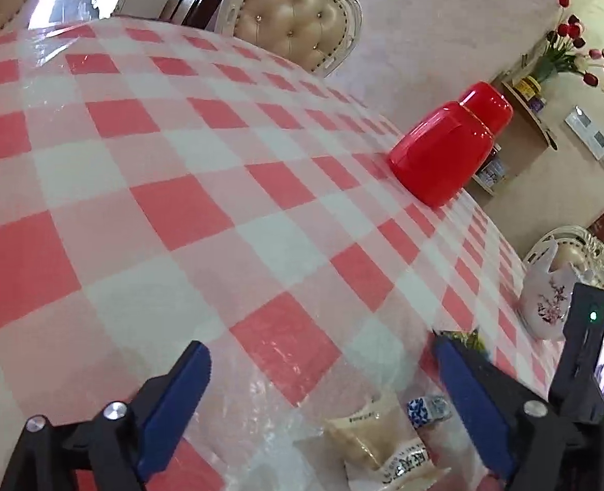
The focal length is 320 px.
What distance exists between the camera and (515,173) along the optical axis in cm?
116.0

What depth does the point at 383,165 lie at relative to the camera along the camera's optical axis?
511mm

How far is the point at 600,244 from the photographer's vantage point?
0.940m

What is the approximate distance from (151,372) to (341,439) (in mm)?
99

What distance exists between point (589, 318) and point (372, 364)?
5.90 inches

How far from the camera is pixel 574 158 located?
0.984m

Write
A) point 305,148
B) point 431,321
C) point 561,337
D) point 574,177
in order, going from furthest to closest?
point 574,177
point 561,337
point 305,148
point 431,321

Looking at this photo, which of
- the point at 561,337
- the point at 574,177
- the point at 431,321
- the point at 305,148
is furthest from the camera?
the point at 574,177

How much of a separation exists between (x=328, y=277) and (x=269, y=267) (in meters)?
0.052

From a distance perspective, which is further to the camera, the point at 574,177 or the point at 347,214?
the point at 574,177

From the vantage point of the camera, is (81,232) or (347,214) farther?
(347,214)

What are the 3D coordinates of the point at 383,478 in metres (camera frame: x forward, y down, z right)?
(0.120, 0.112, 0.037)

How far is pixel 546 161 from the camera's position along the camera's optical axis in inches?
42.35

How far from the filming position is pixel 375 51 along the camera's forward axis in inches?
44.41

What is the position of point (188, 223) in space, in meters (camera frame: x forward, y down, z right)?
(0.196, -0.014, -0.073)

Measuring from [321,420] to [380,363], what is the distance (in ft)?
0.242

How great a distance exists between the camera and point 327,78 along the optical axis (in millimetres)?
1269

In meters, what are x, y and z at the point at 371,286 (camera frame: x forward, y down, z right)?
(0.266, 0.035, 0.059)

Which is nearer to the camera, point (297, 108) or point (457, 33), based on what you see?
point (297, 108)

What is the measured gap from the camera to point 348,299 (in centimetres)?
23.8

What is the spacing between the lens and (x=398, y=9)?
3.337 feet

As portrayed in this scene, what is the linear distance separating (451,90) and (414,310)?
3.474 feet

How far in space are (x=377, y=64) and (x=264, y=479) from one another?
1.366 m
